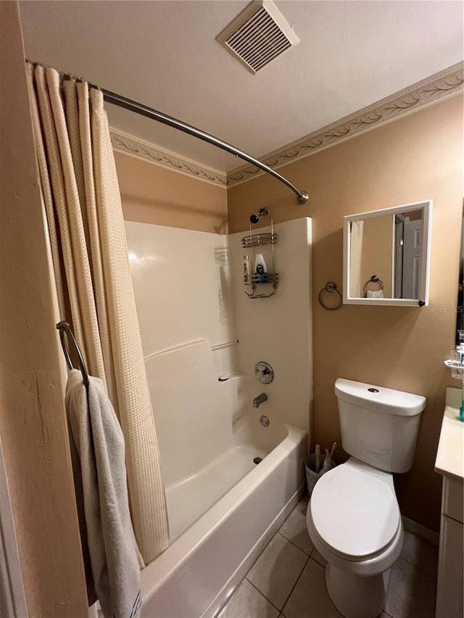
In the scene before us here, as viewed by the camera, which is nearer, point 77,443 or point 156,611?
point 77,443

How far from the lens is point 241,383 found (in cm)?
198

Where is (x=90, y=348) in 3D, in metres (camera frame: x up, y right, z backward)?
(-0.12, -0.42, -0.72)

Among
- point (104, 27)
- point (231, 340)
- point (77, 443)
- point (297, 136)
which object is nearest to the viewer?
point (77, 443)

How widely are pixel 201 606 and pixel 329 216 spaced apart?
6.54ft

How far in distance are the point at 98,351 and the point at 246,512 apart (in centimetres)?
109

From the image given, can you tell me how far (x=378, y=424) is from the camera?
4.08ft

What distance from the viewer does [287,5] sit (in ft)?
2.57

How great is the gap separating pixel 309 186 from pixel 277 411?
5.16 feet

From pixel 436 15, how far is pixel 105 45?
1.18 meters

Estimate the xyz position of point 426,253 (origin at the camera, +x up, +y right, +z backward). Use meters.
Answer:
(0.25, 0.88, -1.09)

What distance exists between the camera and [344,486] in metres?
1.17

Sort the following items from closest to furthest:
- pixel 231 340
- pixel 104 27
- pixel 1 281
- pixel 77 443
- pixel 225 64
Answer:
pixel 1 281, pixel 77 443, pixel 104 27, pixel 225 64, pixel 231 340

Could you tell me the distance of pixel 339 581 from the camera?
107 cm

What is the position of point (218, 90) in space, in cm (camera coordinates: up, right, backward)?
(102, -6, -112)

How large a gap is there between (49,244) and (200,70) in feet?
3.19

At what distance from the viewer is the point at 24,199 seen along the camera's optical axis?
1.10ft

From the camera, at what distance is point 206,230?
186 centimetres

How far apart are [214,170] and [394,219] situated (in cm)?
133

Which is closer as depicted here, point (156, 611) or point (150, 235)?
point (156, 611)

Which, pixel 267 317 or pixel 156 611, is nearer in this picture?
pixel 156 611

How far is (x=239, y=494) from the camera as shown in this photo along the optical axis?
3.82 ft

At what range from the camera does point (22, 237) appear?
1.10 ft
